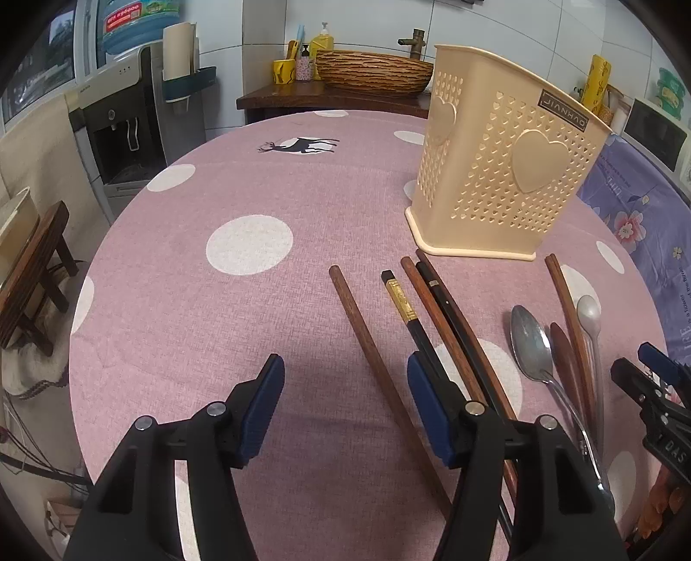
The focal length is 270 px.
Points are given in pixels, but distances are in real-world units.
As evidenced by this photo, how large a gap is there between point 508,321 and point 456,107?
0.148 m

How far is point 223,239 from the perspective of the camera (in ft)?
0.634

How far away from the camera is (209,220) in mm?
208

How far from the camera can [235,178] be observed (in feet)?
0.837

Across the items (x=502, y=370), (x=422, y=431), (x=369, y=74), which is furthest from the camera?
(x=369, y=74)

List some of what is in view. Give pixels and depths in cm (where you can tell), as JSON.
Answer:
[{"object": "cream perforated utensil holder", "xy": [501, 172], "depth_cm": 14.0}, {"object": "water dispenser", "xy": [121, 130]}, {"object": "metal spoon", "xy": [529, 340], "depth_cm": 14.0}, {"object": "woven basket", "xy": [372, 72], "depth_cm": 54.4}, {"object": "wooden stool", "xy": [30, 276]}, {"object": "pink dotted tablecloth", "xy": [241, 206], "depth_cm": 22.2}]

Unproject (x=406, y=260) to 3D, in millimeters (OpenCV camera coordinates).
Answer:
(43, -21, 186)

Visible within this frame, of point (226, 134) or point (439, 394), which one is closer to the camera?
point (439, 394)

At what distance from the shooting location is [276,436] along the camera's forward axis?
0.369 feet

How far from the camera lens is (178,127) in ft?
1.836

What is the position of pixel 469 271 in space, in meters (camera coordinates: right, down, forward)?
(0.097, -0.014, 0.193)

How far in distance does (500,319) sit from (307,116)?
1.530ft

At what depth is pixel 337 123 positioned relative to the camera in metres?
0.395

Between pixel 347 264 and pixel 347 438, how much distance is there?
0.115m

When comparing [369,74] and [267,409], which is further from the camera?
[369,74]

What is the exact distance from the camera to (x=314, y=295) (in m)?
0.167

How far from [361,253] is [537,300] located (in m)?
0.154

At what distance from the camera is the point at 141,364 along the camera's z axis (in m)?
0.123
